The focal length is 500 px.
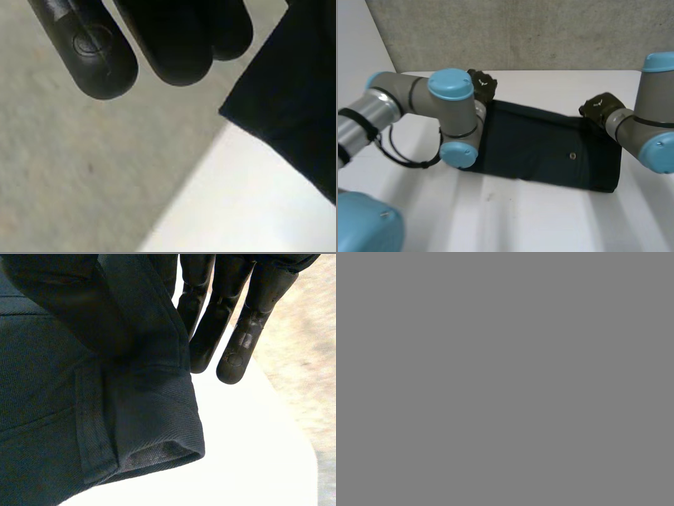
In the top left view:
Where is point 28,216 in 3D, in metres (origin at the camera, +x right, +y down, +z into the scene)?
(-0.146, 0.095, 0.558)

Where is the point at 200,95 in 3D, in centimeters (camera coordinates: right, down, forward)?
(3.9, -3.6, 57.0)

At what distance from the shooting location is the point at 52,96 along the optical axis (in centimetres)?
54.1

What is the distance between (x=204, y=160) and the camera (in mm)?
573

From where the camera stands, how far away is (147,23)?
0.13 meters

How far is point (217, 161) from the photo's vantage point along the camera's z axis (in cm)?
53.4

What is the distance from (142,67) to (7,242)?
23.4 centimetres

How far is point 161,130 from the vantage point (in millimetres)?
568

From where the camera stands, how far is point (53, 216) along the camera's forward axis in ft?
1.85

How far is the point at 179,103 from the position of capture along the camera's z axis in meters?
0.57

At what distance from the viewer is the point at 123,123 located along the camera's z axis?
1.837ft

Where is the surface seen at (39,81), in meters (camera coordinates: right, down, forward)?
(-0.133, -0.048, 0.536)

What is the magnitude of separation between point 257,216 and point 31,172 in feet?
0.88

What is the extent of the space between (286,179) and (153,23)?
282 mm

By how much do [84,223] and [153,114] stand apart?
14.2 cm

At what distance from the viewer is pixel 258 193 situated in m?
0.41

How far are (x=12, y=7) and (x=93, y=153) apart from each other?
0.17m
